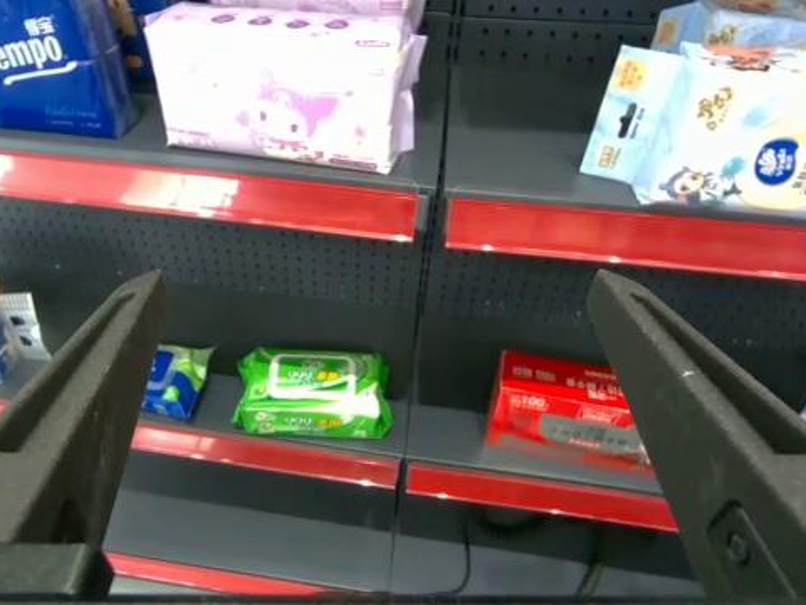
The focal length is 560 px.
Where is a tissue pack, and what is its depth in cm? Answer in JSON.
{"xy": [737, 126], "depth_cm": 38.2}
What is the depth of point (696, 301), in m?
0.787
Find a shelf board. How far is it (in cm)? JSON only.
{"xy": [533, 209], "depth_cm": 43.6}
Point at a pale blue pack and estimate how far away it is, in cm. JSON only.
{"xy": [26, 52], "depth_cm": 45.3}
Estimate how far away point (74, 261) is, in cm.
91.5
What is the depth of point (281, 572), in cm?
91.1
